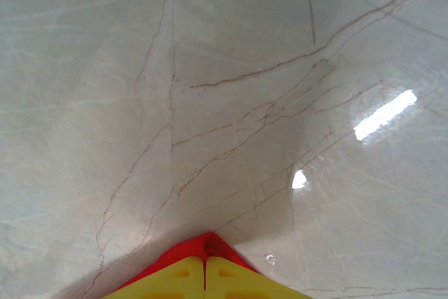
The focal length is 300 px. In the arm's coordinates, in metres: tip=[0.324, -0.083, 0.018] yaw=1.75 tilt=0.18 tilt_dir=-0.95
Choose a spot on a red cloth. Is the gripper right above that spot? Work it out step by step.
Red cloth: at (206, 245)
Where the gripper would land: (208, 253)
Error right in the picture: about -0.001 m
Error up in the picture: about 0.007 m
Picture right, in the arm's axes = (cos(yaw), sin(yaw)) = (cos(1.75), sin(1.75)) = (-0.178, 0.984)
Picture up, in the arm's axes = (-sin(yaw), cos(yaw)) = (-0.984, -0.178)
Move = error right * picture right + error up * picture up = -0.001 * (-0.178, 0.984) + 0.007 * (-0.984, -0.178) = (-0.007, -0.002) m
New position = tip + move = (0.324, -0.083) + (-0.007, -0.002) = (0.317, -0.085) m
Distance to move = sqrt((-0.007)^2 + (-0.002)^2) = 0.007 m
Lined up (within 0.02 m)? 0.007 < 0.02, so yes
